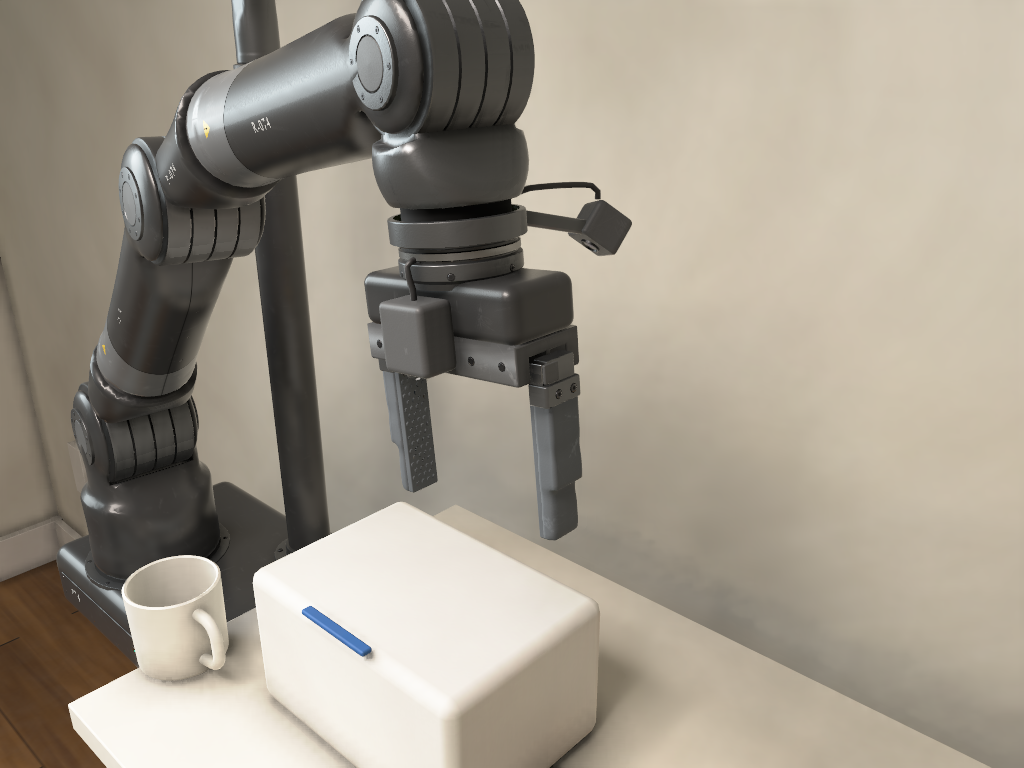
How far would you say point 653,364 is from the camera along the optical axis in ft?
3.165

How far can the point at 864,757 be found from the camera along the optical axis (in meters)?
0.773

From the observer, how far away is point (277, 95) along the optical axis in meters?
0.500

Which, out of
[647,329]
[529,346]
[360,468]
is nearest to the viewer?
[529,346]

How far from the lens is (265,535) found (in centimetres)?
118.2

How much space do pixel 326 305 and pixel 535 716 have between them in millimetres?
804

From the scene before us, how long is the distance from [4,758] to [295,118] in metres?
1.944

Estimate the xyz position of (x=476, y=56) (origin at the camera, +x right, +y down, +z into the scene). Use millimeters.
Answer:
(-16, -146, 401)

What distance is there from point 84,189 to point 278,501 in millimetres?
780

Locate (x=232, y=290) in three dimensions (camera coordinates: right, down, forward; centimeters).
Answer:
(-47.7, -16.0, 154.0)

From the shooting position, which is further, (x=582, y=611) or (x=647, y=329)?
(x=647, y=329)

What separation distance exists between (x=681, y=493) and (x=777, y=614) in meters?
0.159

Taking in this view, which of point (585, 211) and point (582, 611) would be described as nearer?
point (585, 211)

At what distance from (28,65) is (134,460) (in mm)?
1240

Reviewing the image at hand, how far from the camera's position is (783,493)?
89.9 centimetres

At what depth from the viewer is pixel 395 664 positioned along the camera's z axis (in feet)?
2.225

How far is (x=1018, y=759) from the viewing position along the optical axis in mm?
809

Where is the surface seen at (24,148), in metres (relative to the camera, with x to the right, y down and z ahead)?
(-1.078, -0.521, 1.995)

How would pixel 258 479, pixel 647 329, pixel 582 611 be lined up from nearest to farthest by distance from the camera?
pixel 582 611 → pixel 647 329 → pixel 258 479

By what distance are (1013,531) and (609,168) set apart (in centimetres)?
50.3

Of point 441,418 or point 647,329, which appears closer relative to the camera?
point 647,329

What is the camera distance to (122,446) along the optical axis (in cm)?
101.6

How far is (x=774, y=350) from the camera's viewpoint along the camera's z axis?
86.0 centimetres
